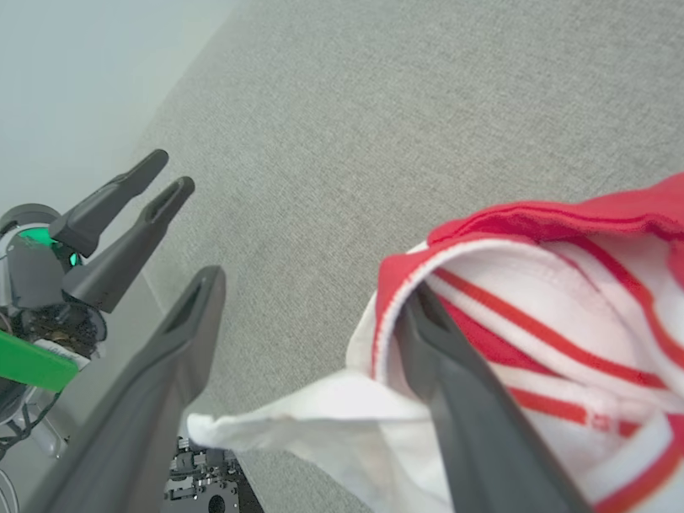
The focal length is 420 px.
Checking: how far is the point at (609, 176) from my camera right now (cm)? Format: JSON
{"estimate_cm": 20.0}

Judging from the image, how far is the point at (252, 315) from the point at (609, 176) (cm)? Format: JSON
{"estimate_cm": 21.3}

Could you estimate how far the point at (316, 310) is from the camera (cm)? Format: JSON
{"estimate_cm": 25.1}

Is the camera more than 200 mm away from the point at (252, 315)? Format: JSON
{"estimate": true}

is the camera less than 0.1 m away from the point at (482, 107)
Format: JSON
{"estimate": false}

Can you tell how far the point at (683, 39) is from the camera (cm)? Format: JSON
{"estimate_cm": 21.5}

